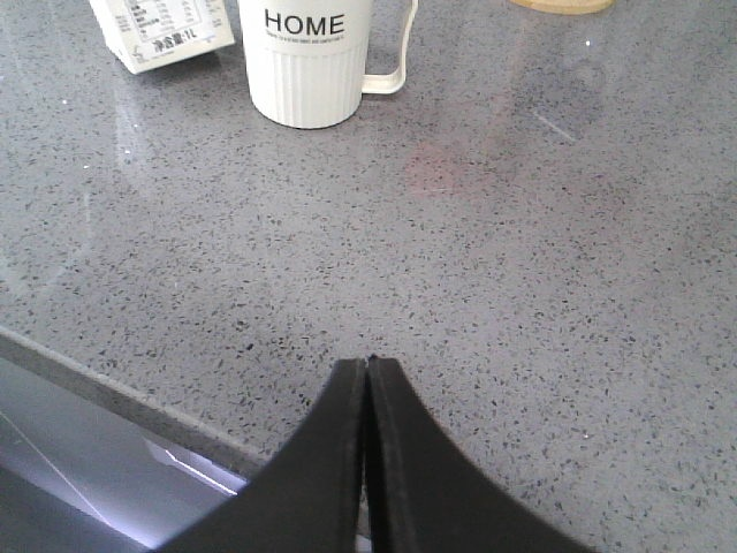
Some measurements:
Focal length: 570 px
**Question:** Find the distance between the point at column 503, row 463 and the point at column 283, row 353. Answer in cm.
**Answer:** roughly 10.8 cm

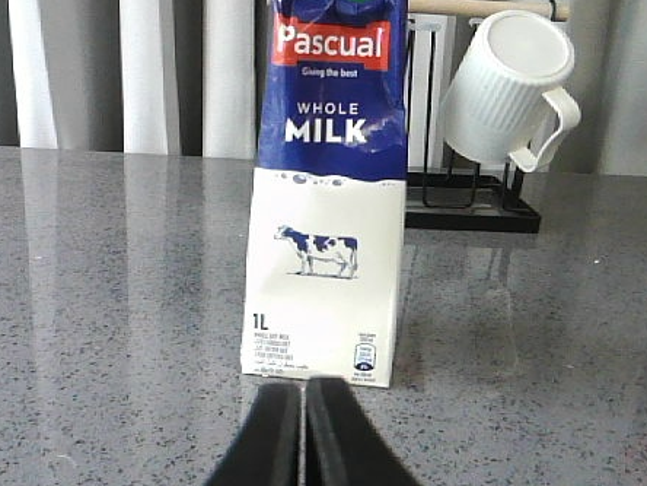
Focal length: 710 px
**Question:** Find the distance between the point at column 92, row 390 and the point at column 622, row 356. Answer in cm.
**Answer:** roughly 28.4 cm

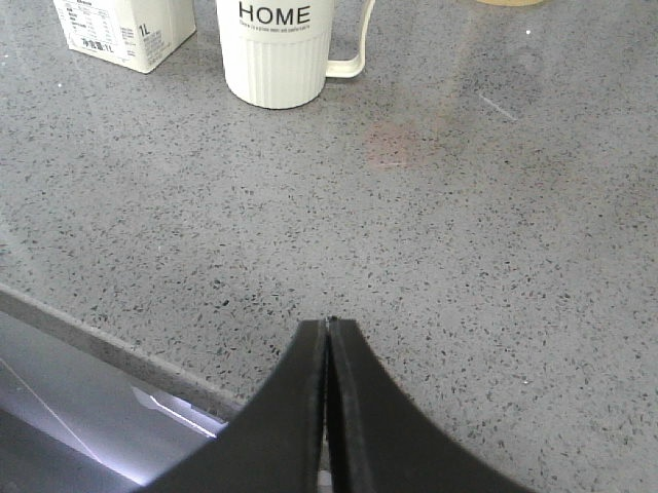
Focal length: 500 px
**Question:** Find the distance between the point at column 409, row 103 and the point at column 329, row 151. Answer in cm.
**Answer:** roughly 8.7 cm

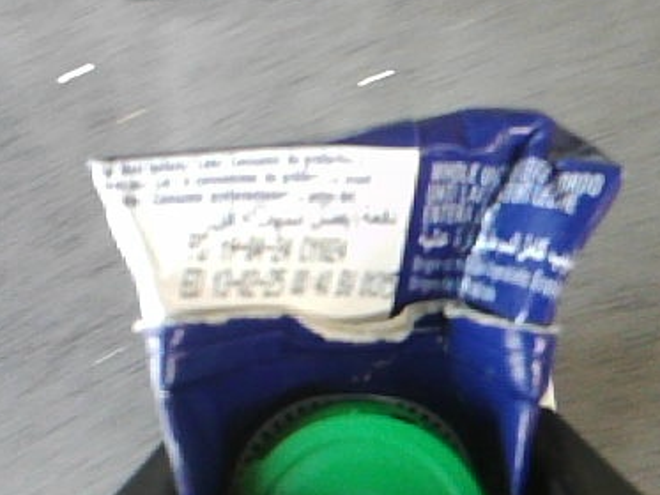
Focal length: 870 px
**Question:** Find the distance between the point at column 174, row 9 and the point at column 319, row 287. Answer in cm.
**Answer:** roughly 29.8 cm

